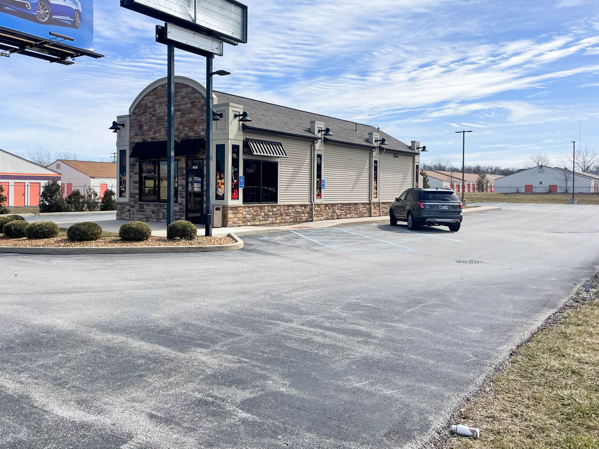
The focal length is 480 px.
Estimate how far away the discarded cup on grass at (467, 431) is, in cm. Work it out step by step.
Opposite edges: (450, 427), (479, 433)
Real size ≈ 22.3 cm
Size in the image = √((479 - 450)² + (433 - 427)²) = 30 px
Distance from the camera = focal length × real size / size in the image = 480 × 22.3 / 30 = 356.8 cm
